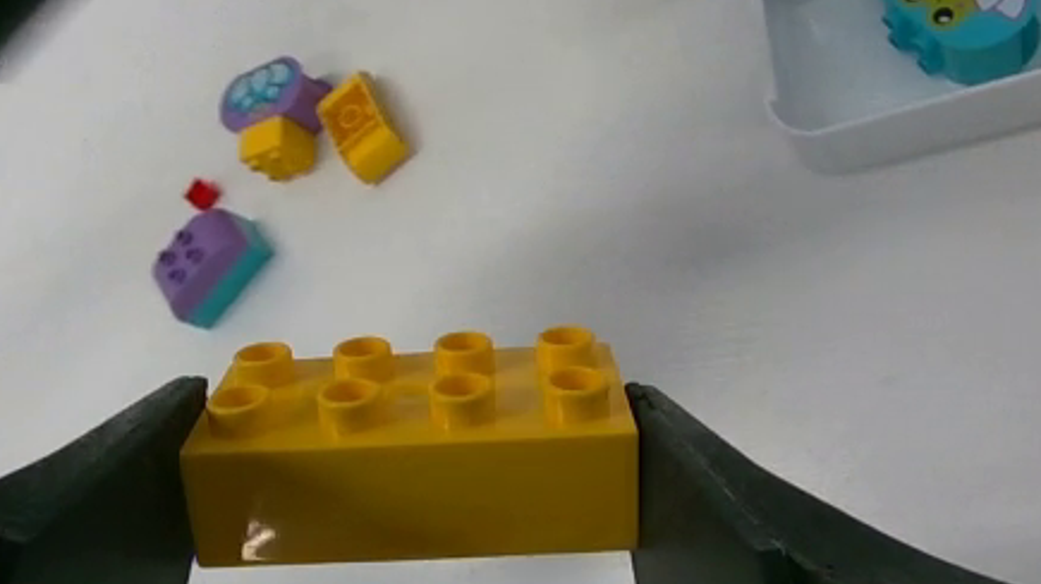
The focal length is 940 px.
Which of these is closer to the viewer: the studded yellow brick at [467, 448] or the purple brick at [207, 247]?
The studded yellow brick.

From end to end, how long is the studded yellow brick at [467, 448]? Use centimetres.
Around 6.0 cm.

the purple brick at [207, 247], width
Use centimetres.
Around 3.5 cm.

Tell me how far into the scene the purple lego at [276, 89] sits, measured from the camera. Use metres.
Around 0.534 m.

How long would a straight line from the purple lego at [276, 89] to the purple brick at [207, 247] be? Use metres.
Around 0.098 m.

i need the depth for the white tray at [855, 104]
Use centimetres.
Around 38.7 cm.

